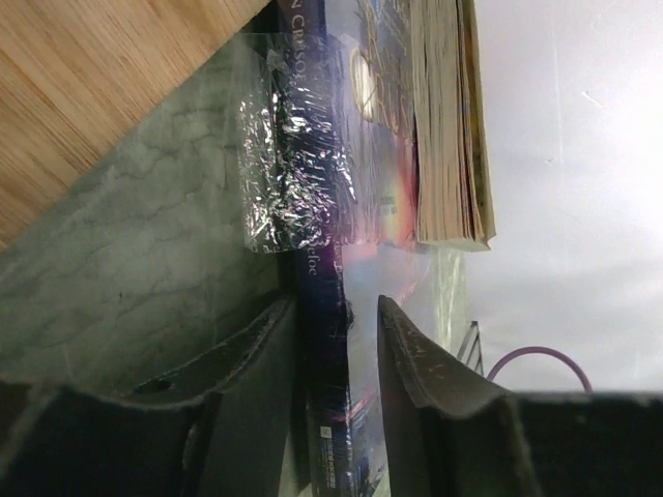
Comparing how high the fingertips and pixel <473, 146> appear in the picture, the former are lower.
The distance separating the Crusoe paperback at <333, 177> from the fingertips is 4.3 cm.
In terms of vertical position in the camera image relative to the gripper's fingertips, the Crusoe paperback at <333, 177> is further up.
